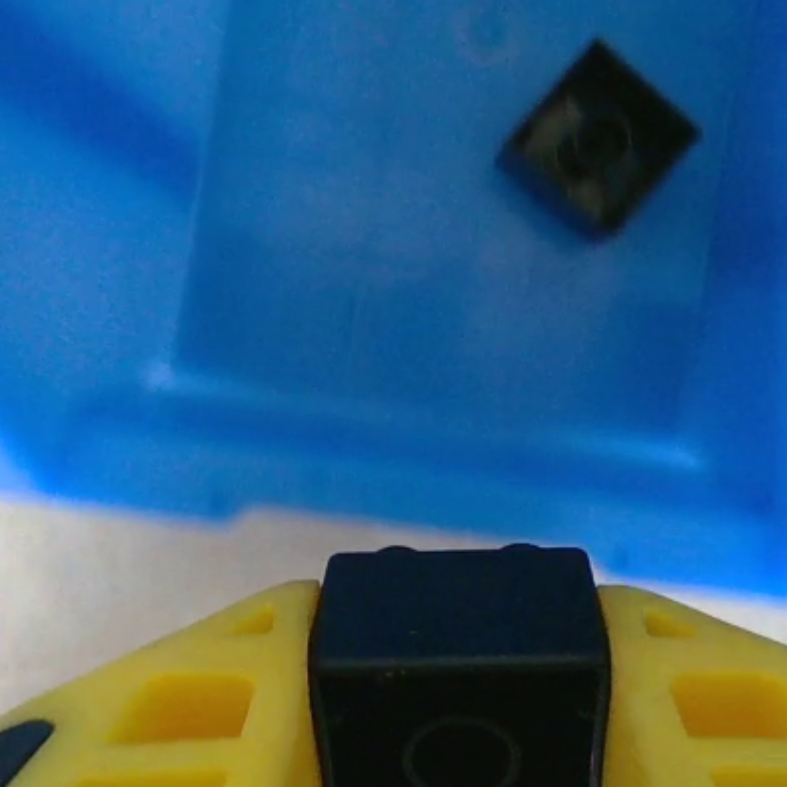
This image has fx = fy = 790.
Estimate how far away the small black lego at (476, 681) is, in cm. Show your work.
True size ~ 2.7 cm
Opposite edges: (308, 681), (610, 681)
Size in the image = 610 - 308 = 302 px
Distance = focal length * true size / size in the image = 790 * 2.7 / 302 = 7.1 cm
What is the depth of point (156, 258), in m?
0.16
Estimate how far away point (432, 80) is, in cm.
18.9
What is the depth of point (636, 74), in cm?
16.9
